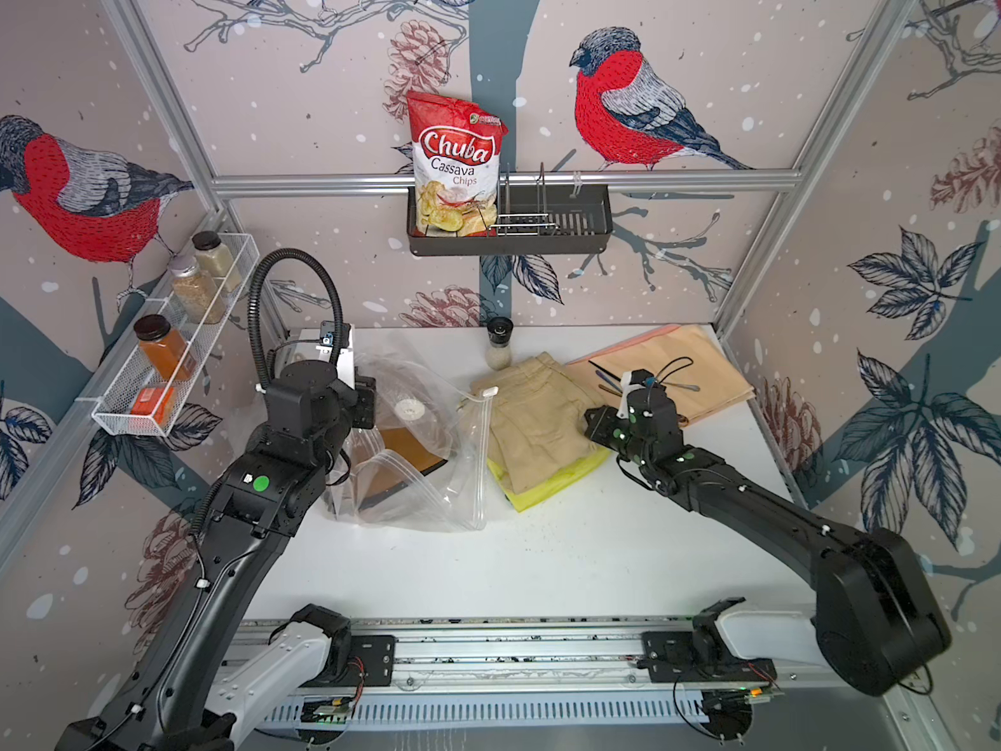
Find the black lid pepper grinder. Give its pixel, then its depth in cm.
(499, 327), 107.8 cm
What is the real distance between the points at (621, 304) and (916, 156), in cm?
64.8
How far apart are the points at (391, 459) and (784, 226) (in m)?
0.965
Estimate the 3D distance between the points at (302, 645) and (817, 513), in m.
0.981
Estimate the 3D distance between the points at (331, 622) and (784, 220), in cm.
115.6
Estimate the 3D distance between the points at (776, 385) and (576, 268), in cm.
53.9
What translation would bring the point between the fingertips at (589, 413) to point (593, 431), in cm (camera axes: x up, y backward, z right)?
-2.0, 11.0, -1.9
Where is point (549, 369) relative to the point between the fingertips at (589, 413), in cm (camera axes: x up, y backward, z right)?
8.2, -9.3, -6.2
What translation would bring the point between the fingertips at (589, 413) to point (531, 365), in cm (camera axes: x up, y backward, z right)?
9.0, -12.6, -9.6
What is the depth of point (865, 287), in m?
0.815
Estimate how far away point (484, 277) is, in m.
1.189
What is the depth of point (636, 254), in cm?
114.6
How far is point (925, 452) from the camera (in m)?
0.713
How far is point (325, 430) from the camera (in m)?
0.501
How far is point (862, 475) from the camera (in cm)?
83.0
